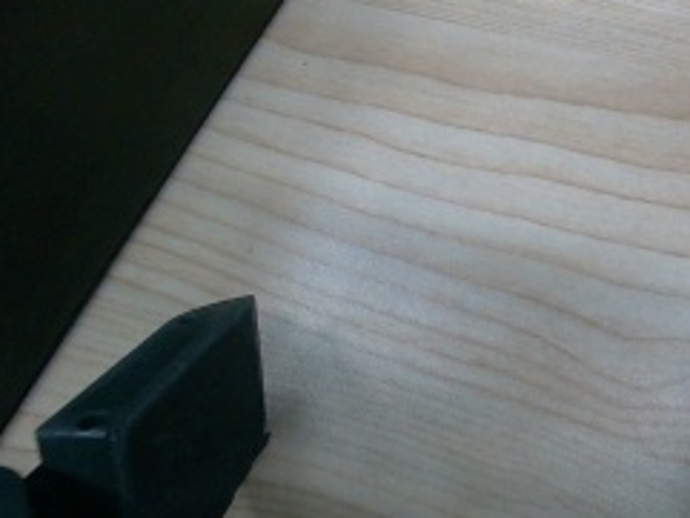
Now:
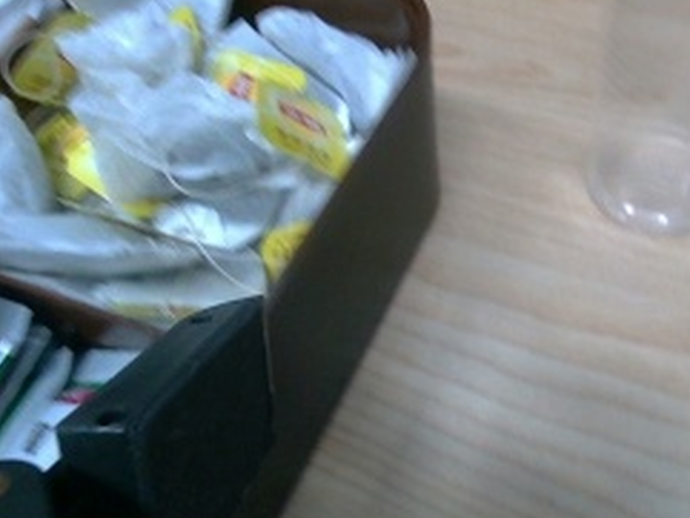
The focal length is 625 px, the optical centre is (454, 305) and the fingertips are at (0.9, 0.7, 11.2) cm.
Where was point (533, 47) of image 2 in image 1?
out of view
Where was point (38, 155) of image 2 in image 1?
out of view
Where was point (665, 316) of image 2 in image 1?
[614, 73]
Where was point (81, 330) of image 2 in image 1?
out of view
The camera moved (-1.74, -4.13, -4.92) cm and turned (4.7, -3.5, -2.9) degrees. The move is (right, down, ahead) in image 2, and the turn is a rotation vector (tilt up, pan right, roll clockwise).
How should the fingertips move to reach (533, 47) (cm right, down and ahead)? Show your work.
Match in image 1: out of view, so can't triangulate
Depth ≈ 25.9 cm
Right of the camera = (x - centre x) × depth / focal length = (533 - 454) × 25.9 / 625 = 3.3 cm
Down from the camera = (y - centre y) × depth / focal length = (47 - 305) × 25.9 / 625 = -10.7 cm
From the fingertips = (right, down, depth) - fingertips = (3.3, -10.7, 25.9) - (0.9, 0.7, 11.2) = (2.4, -11.4, 14.7) cm
Would closing now pinch that exact spot? no
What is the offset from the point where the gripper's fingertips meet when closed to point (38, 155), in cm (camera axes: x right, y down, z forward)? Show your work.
Match in image 1: out of view, so can't triangulate
Depth ≈ 17.6 cm
Right of the camera = (x - centre x) × depth / focal length = (38 - 454) × 17.6 / 625 = -11.7 cm
Down from the camera = (y - centre y) × depth / focal length = (155 - 305) × 17.6 / 625 = -4.2 cm
From the fingertips = (right, down, depth) - fingertips = (-11.7, -4.2, 17.6) - (0.9, 0.7, 11.2) = (-12.6, -4.9, 6.4) cm
Would closing now pinch that exact spot? no
